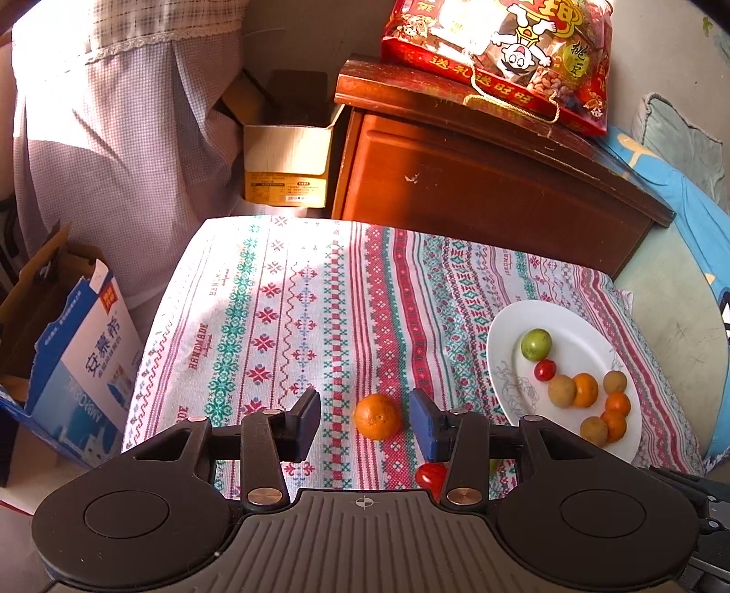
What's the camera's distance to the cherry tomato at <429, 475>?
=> 20.0 centimeters
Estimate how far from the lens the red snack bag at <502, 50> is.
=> 36.2 centimeters
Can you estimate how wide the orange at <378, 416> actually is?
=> 3.2 centimeters
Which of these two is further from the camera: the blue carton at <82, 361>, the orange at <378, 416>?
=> The blue carton
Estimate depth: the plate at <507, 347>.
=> 29.5 centimeters
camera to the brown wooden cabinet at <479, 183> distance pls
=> 34.3 centimeters
